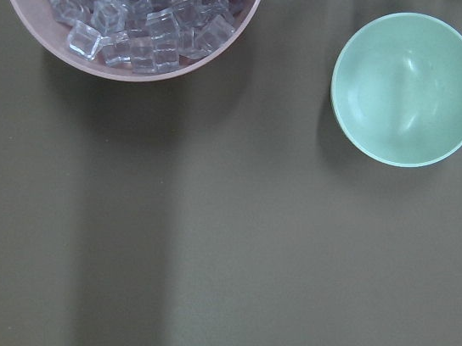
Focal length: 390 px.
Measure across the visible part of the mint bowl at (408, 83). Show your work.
Actual span ~ 13.3 cm
Edge pixels: (407, 13), (407, 166)
Apparent span = 166 - 13 = 153 px
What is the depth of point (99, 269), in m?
0.379
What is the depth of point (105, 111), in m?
0.380
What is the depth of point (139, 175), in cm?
38.1
